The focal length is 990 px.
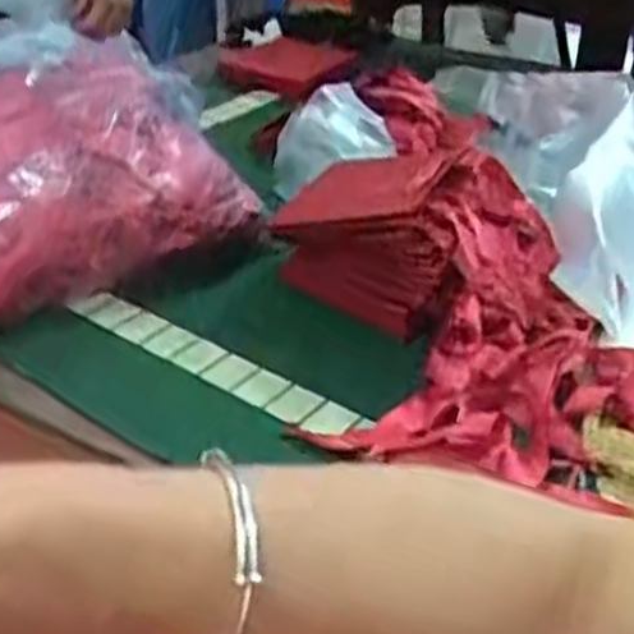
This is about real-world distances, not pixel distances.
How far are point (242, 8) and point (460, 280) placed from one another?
201.8 centimetres

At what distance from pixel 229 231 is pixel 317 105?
0.17m

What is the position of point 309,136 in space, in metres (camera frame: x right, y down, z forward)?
(-0.007, -0.181, 0.986)

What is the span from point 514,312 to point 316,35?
52.54 inches

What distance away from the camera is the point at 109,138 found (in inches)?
30.80

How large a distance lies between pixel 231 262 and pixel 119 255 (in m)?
0.16

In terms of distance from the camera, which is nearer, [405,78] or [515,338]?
[515,338]

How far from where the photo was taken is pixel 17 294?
775mm

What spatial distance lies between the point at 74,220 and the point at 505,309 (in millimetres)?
346

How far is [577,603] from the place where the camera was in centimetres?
27.4

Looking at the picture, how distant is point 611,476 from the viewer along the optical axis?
26.42 inches

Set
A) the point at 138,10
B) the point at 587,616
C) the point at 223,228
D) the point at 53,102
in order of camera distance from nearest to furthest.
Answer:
1. the point at 587,616
2. the point at 53,102
3. the point at 223,228
4. the point at 138,10

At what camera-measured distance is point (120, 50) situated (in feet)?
5.01

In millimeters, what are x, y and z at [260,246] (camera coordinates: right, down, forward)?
(-53, -67, 925)

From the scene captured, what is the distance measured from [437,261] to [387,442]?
0.556ft

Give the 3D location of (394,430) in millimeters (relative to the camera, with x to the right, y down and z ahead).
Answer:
(53, 78, 682)

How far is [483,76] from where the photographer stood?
1289 millimetres

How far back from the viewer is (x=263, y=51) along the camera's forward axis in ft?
4.84

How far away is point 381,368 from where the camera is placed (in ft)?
3.03

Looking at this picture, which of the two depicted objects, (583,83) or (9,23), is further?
(9,23)

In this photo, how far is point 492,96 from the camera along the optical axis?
49.90 inches

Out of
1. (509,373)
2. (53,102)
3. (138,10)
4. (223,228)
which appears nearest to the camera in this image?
(509,373)

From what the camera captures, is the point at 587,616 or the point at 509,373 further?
the point at 509,373
